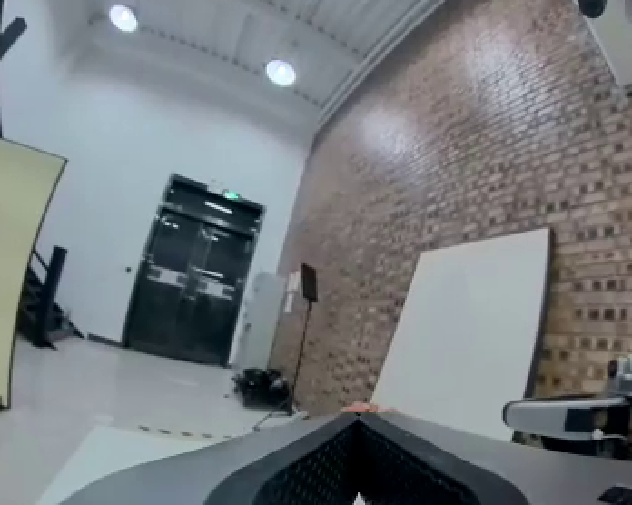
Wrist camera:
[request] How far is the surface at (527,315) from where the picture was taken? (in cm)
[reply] 94.4 centimeters.
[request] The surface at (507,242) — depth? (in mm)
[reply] 1232 millimeters.
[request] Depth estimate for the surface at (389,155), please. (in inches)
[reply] 111.8 inches.
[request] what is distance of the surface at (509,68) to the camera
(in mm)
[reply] 1580 millimeters.
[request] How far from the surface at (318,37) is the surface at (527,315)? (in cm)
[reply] 553.2 centimeters.
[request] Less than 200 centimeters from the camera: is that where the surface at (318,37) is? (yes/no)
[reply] No.
